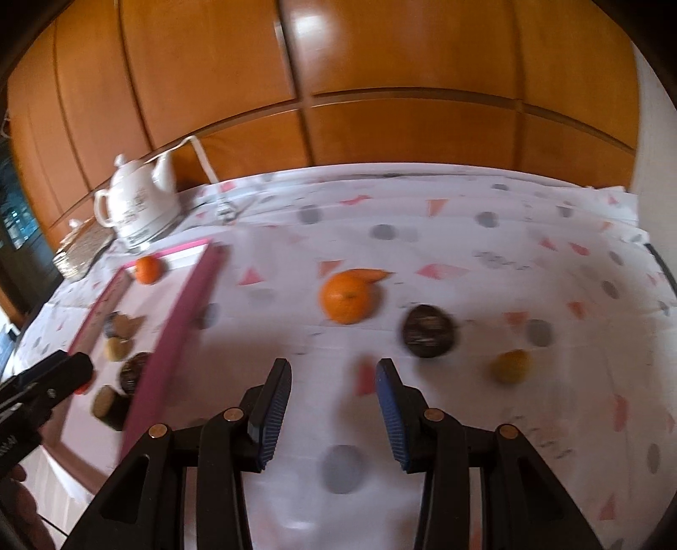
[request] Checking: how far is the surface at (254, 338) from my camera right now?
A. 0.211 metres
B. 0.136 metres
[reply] A. 0.211 metres
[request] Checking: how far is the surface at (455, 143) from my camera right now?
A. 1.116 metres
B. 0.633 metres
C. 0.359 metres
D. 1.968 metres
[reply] C. 0.359 metres
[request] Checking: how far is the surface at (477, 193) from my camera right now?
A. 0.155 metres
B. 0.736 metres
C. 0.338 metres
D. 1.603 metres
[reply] C. 0.338 metres
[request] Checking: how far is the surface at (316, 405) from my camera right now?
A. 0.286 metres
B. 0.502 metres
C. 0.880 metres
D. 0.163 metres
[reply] D. 0.163 metres
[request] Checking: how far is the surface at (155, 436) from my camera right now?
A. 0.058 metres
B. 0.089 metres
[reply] A. 0.058 metres
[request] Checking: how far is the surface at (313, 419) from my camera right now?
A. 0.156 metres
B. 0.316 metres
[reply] A. 0.156 metres
